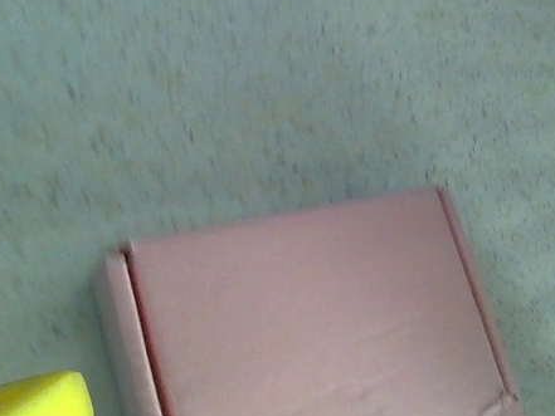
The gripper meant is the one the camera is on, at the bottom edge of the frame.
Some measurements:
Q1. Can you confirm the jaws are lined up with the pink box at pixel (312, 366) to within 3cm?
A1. No

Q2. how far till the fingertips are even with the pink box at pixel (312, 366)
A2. 5.9cm

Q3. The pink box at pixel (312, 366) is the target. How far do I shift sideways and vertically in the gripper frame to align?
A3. Left by 0.6cm and down by 4.8cm

